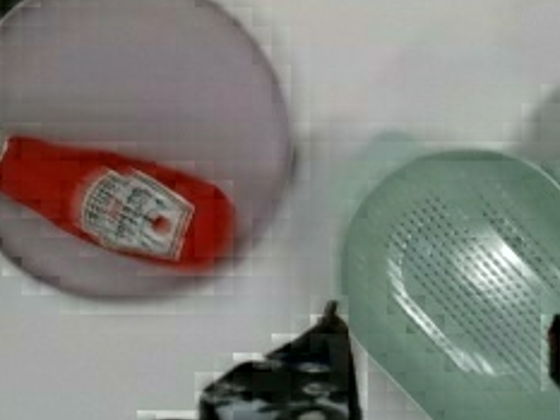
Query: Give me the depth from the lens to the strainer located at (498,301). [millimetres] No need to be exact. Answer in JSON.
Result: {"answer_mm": 554}
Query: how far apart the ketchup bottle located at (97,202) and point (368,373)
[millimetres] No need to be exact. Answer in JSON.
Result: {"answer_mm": 249}
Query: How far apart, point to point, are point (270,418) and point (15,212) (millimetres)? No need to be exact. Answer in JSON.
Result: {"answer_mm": 497}
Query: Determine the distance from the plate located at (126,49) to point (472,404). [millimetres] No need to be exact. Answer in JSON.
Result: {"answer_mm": 374}
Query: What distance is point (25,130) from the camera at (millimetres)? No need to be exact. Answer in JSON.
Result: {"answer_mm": 567}
